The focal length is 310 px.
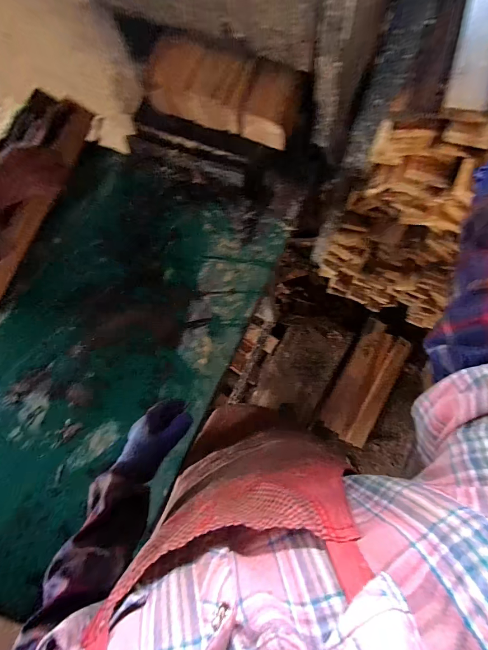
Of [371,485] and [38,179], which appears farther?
[38,179]

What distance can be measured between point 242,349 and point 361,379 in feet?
1.849

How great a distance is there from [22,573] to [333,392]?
1190 millimetres

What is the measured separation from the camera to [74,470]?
0.642 m

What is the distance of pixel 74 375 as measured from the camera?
2.173 ft

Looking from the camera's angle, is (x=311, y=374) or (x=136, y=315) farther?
(x=311, y=374)

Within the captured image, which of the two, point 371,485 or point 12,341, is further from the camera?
point 12,341

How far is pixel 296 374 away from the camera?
1.425 meters

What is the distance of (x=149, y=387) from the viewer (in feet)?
2.119

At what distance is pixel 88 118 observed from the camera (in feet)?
2.408

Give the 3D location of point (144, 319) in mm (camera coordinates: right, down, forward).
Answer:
(-213, -11, 670)

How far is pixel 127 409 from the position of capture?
64.6 centimetres

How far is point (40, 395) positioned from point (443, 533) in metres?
0.727

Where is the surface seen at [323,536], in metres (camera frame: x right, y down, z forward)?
(0.059, 0.157, 0.233)

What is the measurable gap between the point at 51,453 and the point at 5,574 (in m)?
0.235

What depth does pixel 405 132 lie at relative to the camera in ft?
1.767

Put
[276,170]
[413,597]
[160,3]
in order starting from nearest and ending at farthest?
[413,597] < [160,3] < [276,170]

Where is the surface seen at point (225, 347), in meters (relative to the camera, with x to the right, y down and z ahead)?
(-0.038, 0.047, 0.642)

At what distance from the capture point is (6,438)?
2.162 feet

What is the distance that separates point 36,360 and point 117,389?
192 millimetres

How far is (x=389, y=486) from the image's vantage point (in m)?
0.270

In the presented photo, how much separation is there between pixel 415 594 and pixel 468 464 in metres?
0.107

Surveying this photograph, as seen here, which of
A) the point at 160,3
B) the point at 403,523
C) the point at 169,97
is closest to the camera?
the point at 403,523
